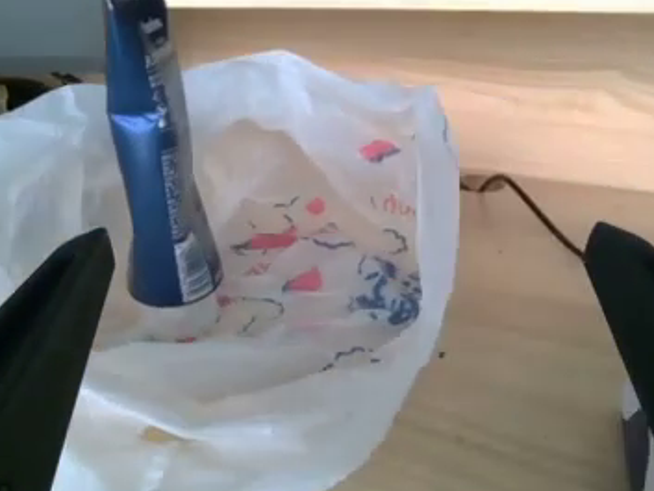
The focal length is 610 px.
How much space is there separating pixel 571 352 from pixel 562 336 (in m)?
0.017

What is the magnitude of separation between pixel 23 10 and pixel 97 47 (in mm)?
83

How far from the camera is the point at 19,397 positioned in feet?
0.254

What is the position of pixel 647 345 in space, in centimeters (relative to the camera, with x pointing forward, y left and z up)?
(10.1, -5.3, -1.7)

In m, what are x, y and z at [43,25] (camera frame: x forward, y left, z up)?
(0.559, 0.262, 0.204)

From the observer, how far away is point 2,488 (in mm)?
73

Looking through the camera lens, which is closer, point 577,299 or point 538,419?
point 538,419

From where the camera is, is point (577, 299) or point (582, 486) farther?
point (577, 299)

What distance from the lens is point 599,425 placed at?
0.322 meters

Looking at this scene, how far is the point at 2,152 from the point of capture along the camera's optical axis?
28.0 centimetres

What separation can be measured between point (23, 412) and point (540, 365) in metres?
0.336

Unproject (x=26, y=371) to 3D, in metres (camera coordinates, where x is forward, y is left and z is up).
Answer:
(0.080, 0.041, -0.017)

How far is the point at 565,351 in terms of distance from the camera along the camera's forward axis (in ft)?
1.238

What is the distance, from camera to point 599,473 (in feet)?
0.959

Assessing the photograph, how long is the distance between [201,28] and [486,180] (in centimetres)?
32.8

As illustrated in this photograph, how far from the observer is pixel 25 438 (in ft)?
0.259

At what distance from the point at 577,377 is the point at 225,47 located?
0.471 metres

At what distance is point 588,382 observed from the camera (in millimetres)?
352

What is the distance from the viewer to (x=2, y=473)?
0.073m

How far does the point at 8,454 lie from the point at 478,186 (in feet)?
1.838
